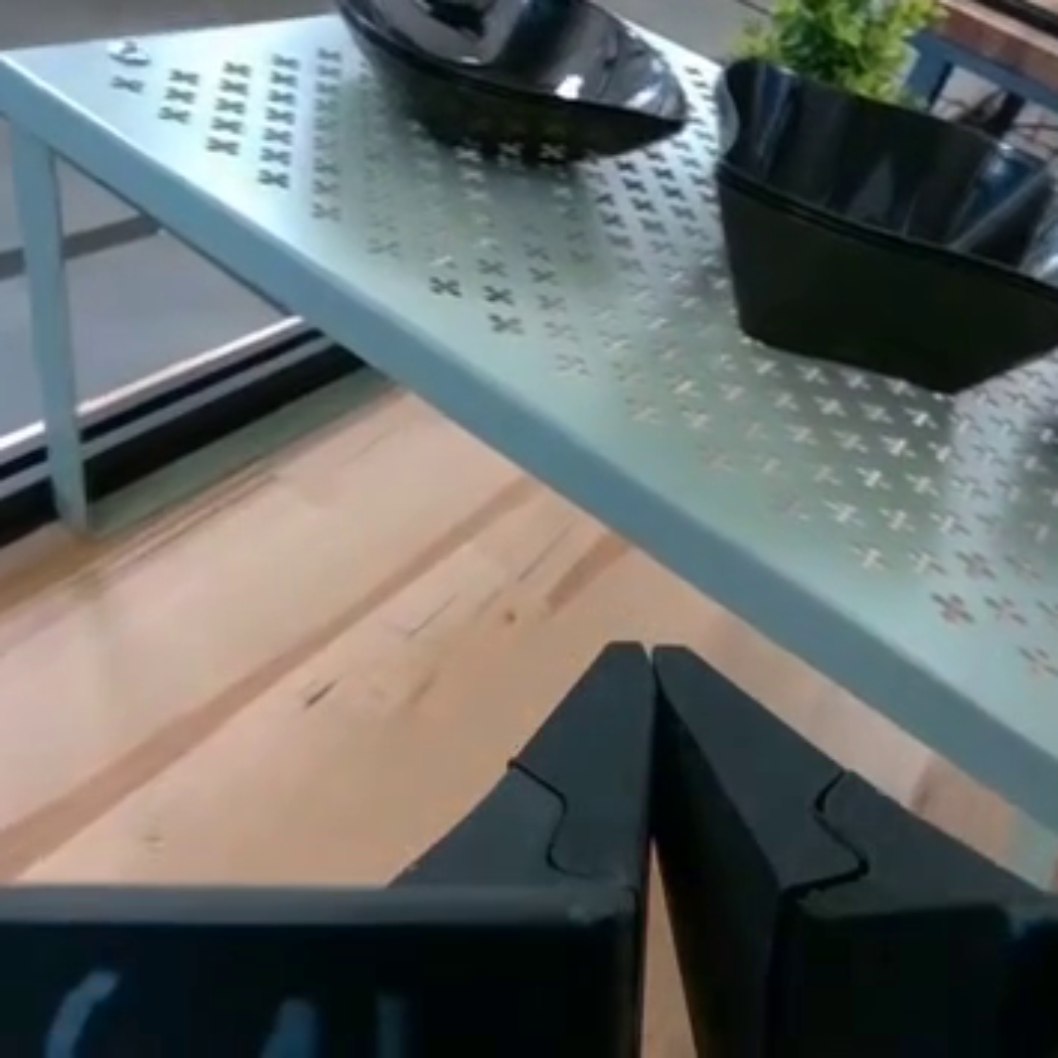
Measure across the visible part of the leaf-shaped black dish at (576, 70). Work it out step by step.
Actual size ≈ 7.5 cm
Edge pixels: (377, 73), (675, 73)
Size in pixels = 675 - 377 = 298 px
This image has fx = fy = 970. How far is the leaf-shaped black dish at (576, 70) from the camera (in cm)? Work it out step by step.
Depth = focal length × actual size / size in pixels = 970 × 7.5 / 298 = 24.4 cm
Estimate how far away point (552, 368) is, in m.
0.183
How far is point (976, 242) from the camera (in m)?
0.241
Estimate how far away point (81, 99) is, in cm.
21.3
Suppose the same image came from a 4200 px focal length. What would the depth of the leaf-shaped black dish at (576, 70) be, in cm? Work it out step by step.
Depth = focal length × actual size / size in pixels = 4200 × 7.5 / 298 = 105.7 cm
